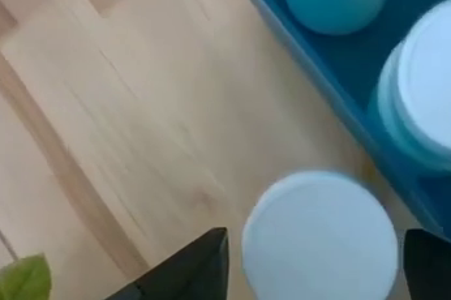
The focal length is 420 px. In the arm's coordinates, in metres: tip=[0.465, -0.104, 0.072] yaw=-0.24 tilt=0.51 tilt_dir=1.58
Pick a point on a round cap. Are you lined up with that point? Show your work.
Round cap: at (256, 255)
Where the gripper would land: (319, 247)
Offset right in the image ≈ -0.013 m
Offset up in the image ≈ -0.001 m
Image right, in the arm's axes = (cos(yaw), sin(yaw)) = (cos(-0.24), sin(-0.24)) = (0.971, -0.238)
Image up, in the arm's axes = (-sin(yaw), cos(yaw)) = (0.238, 0.971)
Move = offset right × image right + offset up × image up = -0.013 × (0.971, -0.238) + (-0.001) × (0.238, 0.971) = (-0.013, 0.002) m
Target = tip + move = (0.465, -0.104) + (-0.013, 0.002) = (0.452, -0.102) m
Distance to move = √((-0.013)² + 0.002²) = 0.013 m
Lined up (within 0.02 m)? 0.013 < 0.02, so yes
